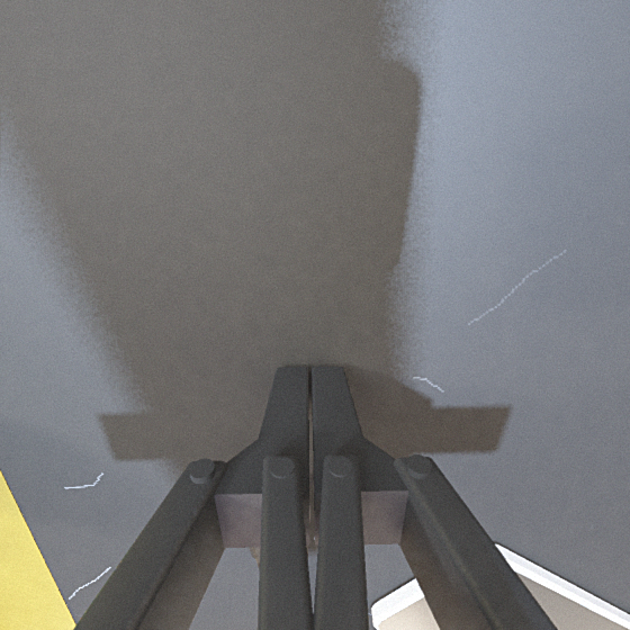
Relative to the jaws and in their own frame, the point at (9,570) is 128 millimetres left, 97 millimetres down and 5 millimetres forward.
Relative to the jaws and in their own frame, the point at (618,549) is 134 millimetres right, 94 millimetres down and 7 millimetres forward.
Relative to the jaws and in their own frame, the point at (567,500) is 99 millimetres right, 59 millimetres down and 5 millimetres forward.
